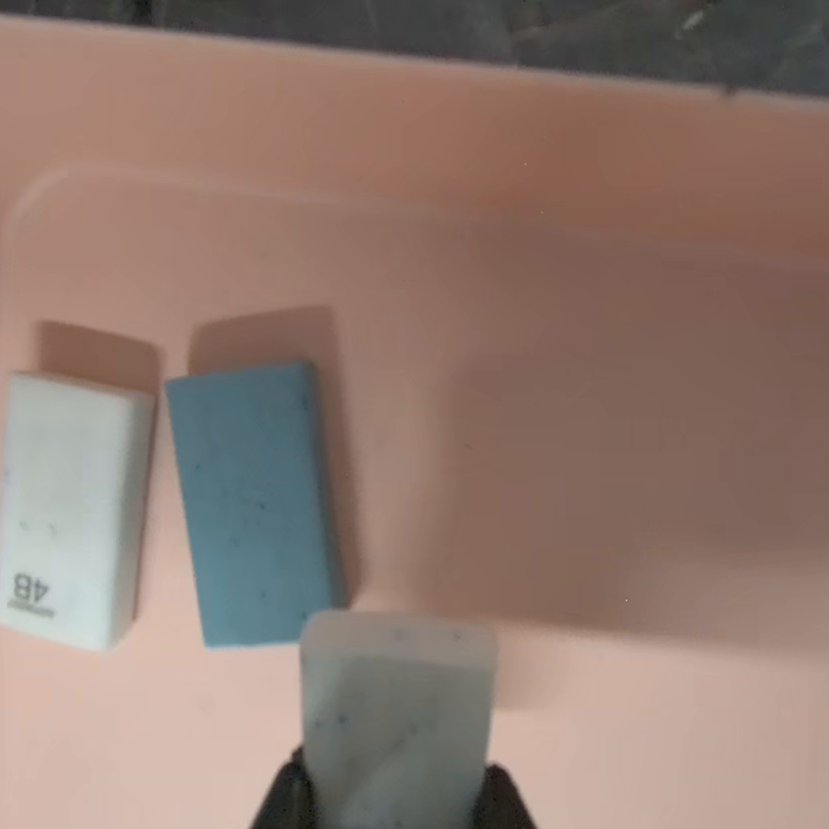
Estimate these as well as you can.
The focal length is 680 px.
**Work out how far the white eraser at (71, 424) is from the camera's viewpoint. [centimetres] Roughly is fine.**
12

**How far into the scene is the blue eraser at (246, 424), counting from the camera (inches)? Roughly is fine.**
5

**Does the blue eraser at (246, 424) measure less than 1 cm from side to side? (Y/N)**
N.

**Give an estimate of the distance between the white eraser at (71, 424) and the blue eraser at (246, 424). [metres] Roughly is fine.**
0.03

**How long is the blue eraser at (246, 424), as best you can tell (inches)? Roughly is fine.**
2

